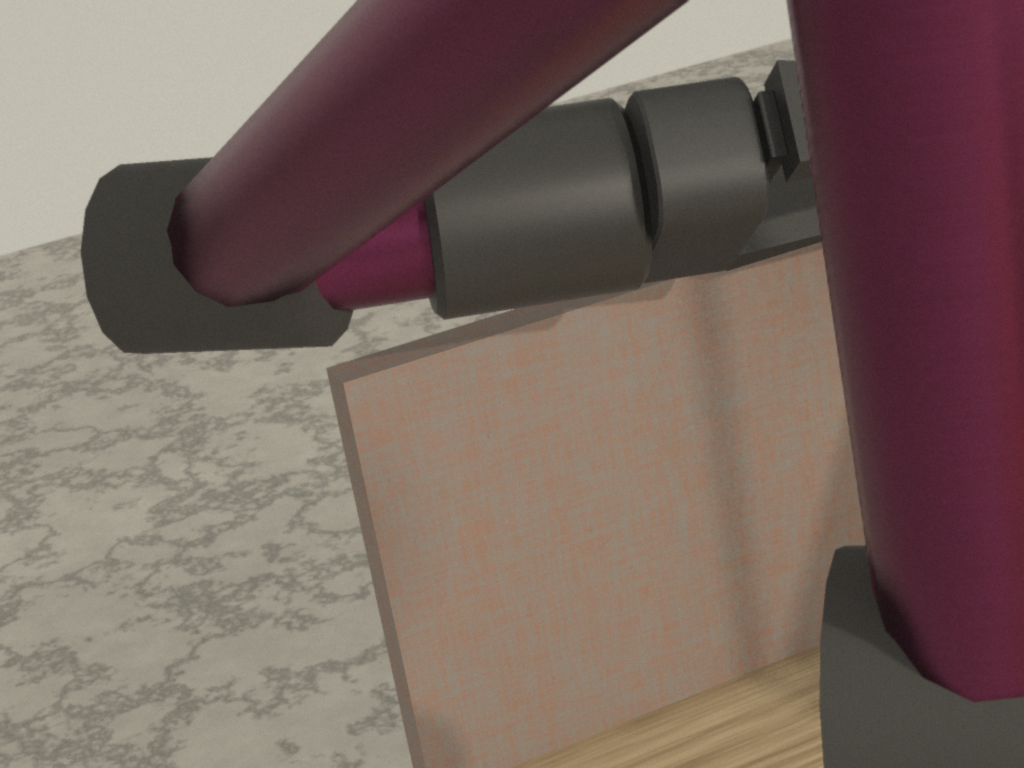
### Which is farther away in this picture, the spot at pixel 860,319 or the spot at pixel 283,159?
spot at pixel 283,159

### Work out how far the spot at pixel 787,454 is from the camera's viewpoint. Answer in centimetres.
79.4

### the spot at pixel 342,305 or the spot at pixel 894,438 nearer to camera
spot at pixel 894,438

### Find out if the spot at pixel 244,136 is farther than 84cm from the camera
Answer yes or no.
No.

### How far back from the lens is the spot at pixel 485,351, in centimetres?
72.0

